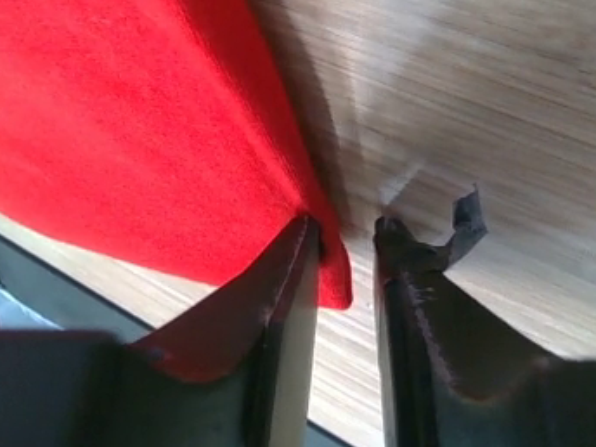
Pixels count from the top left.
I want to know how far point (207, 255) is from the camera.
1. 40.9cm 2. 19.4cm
2
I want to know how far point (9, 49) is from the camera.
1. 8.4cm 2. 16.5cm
2
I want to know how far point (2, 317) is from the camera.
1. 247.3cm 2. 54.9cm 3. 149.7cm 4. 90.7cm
2
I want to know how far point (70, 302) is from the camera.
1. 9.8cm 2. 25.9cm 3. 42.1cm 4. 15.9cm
3
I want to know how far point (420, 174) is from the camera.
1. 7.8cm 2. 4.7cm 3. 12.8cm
3
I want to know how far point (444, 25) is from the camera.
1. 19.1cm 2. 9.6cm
2
